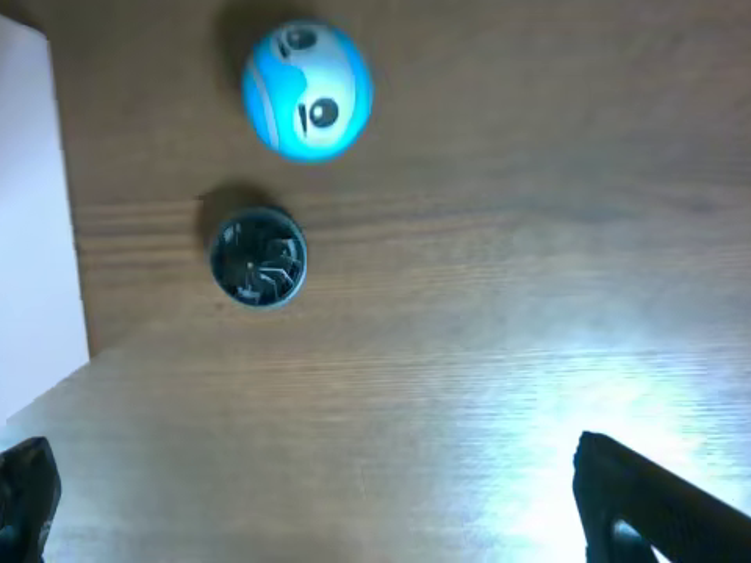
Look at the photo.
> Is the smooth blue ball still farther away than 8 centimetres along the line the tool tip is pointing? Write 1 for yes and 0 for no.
1
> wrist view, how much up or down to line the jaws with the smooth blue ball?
up by 5.8 centimetres
